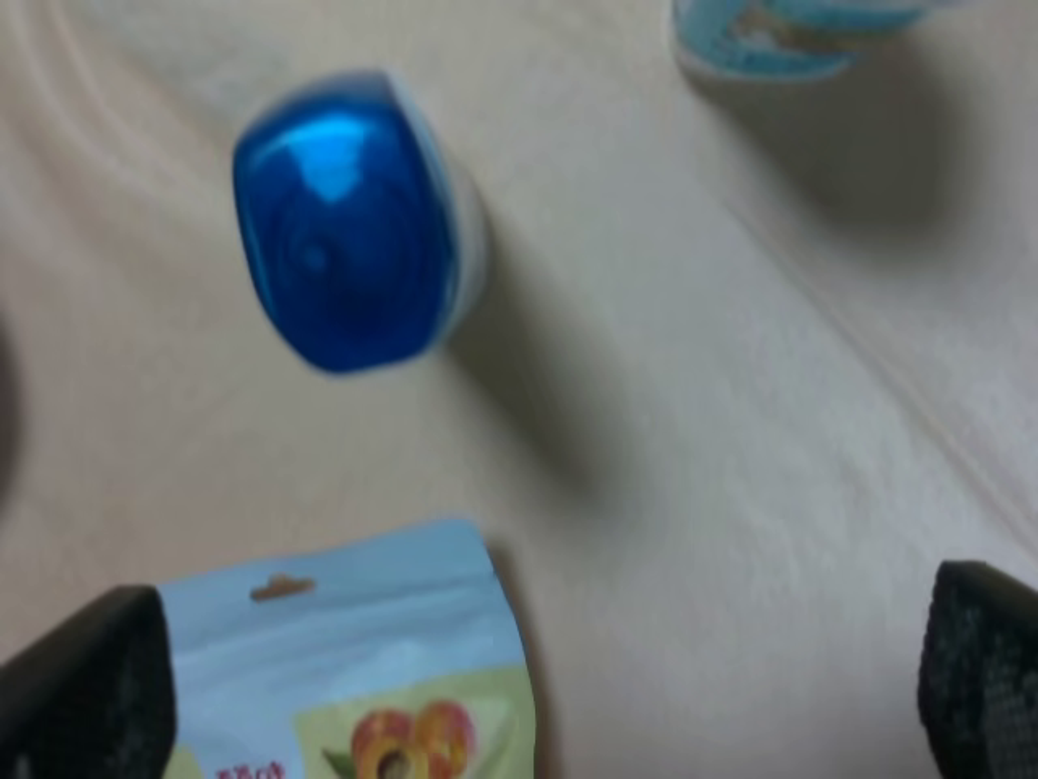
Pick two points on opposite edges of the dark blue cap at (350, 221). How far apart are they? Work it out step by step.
Physical span ≈ 3.4 cm
Edge pixels: (245, 246), (448, 199)
Span in the image = √((448 − 245)² + (246 − 199)²) = 208 px
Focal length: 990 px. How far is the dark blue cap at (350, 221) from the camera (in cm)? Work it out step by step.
Distance from the camera = focal length × physical span / span in the image = 990 × 3.4 / 208 = 16.2 cm
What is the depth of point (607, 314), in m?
0.324
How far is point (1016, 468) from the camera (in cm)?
33.3
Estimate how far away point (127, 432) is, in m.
0.329
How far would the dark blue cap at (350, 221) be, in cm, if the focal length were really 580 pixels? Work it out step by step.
Distance from the camera = focal length × physical span / span in the image = 580 × 3.4 / 208 = 9.5 cm
